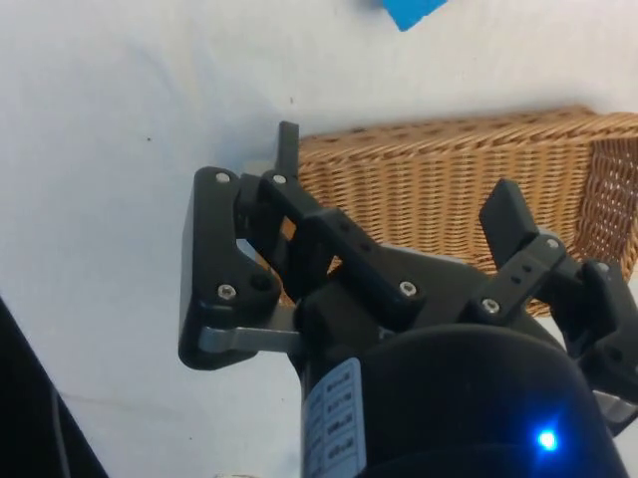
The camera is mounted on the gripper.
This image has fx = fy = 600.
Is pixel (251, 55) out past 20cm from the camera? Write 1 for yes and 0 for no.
1

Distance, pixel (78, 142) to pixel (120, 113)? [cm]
4.4cm

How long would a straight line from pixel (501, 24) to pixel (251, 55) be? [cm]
17.2cm

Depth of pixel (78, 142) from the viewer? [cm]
46.1cm

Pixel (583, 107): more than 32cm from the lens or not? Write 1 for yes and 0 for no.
1

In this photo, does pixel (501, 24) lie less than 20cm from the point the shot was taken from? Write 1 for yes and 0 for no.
0

